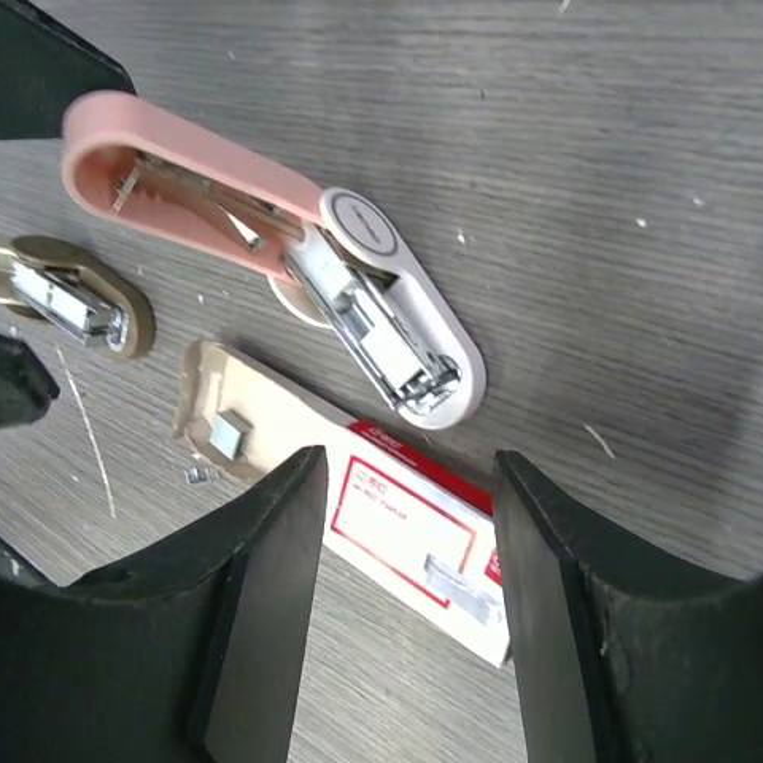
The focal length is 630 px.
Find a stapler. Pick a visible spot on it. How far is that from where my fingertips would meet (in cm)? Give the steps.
Where the fingertips would meet: at (408, 463), depth: about 14.9 cm
Stapler: at (142, 167), depth: about 13.5 cm
Forward = object depth - fingertip depth = 13.5 - 14.9 = -1.4 cm
Right of the fingertips: about -5.8 cm
Down from the fingertips: about -6.6 cm
Straight-line distance = sqrt(forward^2 + right^2 + down^2) = sqrt((-1.4)^2 + (-5.8)^2 + (-6.6)^2) = 8.9 cm
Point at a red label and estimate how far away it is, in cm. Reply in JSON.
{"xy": [367, 429], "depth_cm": 17.8}
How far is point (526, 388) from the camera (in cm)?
15.7
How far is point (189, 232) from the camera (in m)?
0.147
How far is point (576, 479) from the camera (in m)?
0.154
